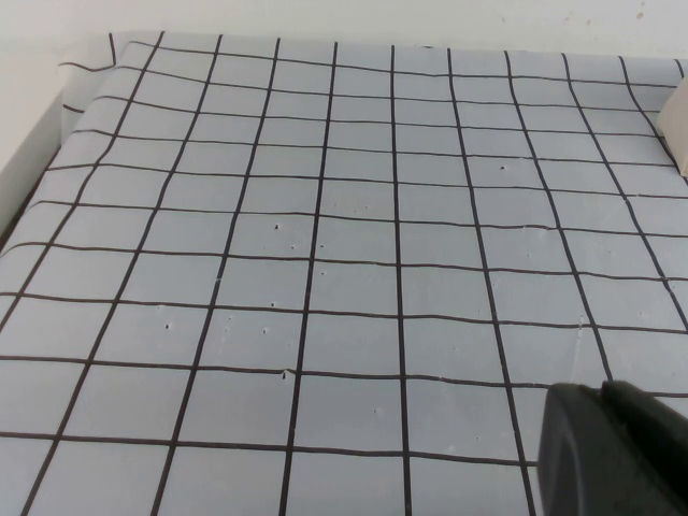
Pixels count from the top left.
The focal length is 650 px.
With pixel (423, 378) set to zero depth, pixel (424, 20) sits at 12.5 in.
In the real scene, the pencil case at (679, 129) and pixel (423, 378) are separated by 14.7 in, point to point.
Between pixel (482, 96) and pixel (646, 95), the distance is 7.0 in.
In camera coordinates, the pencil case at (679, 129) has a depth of 22.9 in.
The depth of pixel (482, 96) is 25.3 in.
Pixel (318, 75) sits 25.5 in from the camera.
